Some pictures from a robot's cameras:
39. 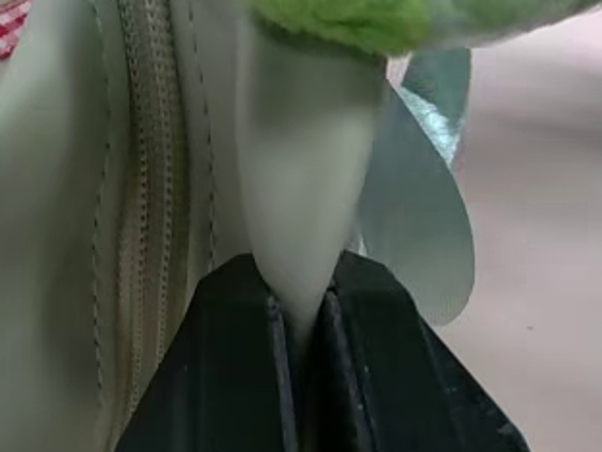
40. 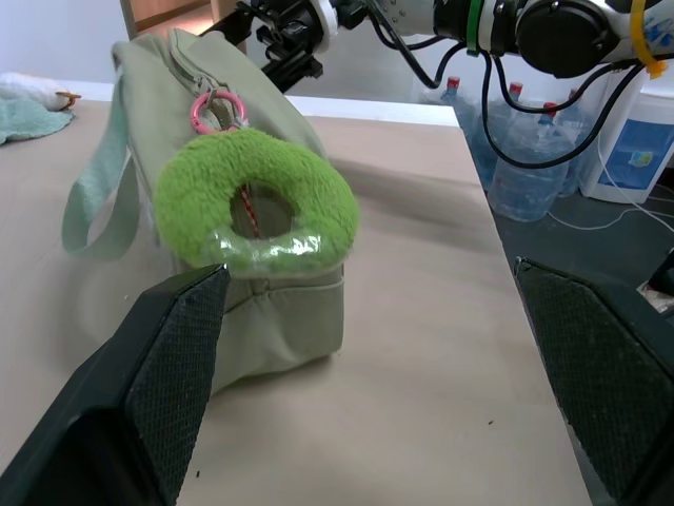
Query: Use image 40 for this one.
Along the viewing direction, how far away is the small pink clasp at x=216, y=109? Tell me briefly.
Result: 19.2cm, roughly.
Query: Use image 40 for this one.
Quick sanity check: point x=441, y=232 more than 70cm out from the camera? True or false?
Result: false
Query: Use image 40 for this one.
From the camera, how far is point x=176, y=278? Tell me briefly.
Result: Looks like 8.9cm.
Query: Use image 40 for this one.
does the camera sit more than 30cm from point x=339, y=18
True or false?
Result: true
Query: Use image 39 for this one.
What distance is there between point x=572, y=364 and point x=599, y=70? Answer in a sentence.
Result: The distance is about 22.1cm.
